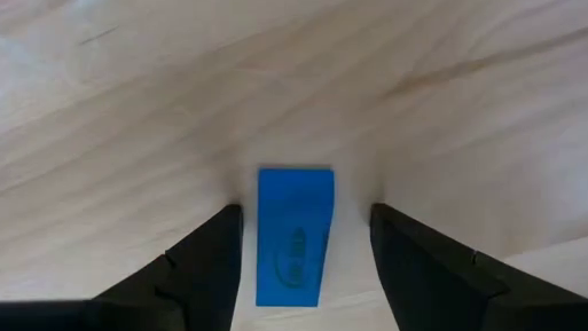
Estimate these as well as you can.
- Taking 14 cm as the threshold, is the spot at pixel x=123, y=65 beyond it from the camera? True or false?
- False
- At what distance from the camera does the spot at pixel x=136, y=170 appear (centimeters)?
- I'd say 7.8 cm.
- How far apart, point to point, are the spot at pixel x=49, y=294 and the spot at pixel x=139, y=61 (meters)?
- It comes to 0.078 m.
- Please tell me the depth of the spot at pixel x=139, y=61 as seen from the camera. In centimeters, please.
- The camera is 6.5 cm from the spot at pixel x=139, y=61.
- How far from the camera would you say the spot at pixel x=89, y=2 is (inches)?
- 2.3 in from the camera.
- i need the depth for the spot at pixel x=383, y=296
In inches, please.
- Maybe 4.2 in.
